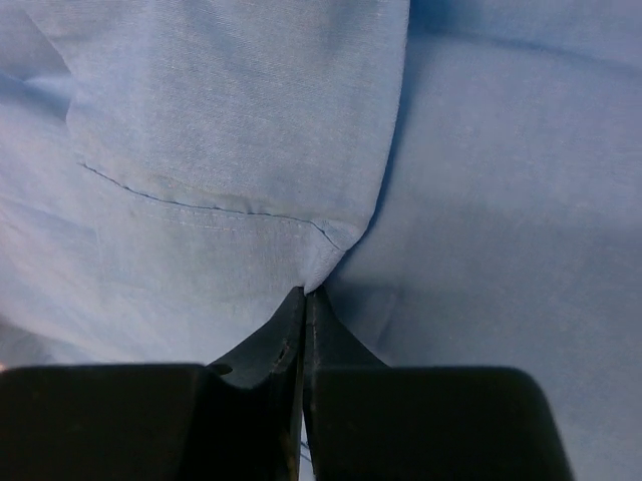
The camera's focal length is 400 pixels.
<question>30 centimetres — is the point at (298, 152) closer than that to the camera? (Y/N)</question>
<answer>Y.</answer>
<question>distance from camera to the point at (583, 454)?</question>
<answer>Maybe 12.1 centimetres.</answer>
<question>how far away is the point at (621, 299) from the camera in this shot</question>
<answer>It's about 10.2 centimetres away.</answer>
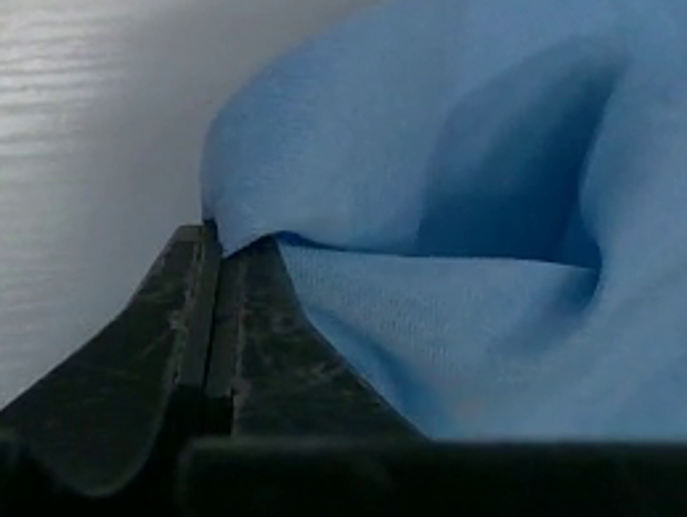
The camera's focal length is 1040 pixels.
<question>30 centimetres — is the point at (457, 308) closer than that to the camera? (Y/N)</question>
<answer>Y.</answer>
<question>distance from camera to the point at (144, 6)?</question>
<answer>Maybe 21.1 centimetres.</answer>
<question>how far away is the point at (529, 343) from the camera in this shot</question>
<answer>It's about 22.0 centimetres away.</answer>
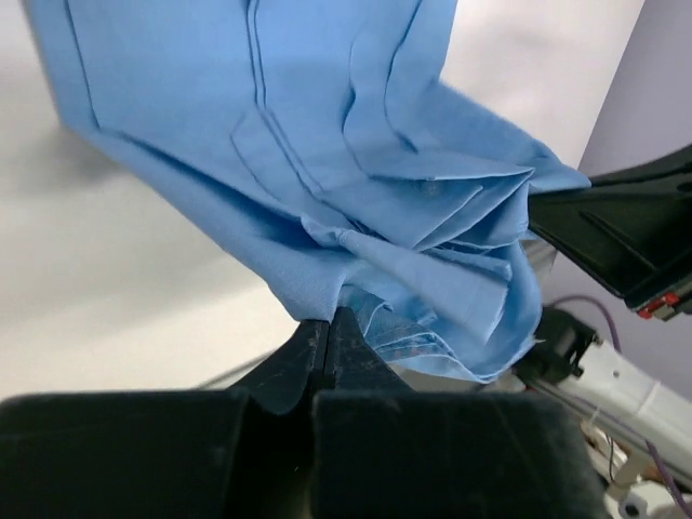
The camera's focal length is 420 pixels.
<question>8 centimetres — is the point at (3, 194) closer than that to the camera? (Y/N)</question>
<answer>N.</answer>
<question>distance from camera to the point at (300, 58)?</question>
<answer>Maybe 22.3 centimetres.</answer>
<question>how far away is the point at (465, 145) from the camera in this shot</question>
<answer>It's about 25.5 centimetres away.</answer>
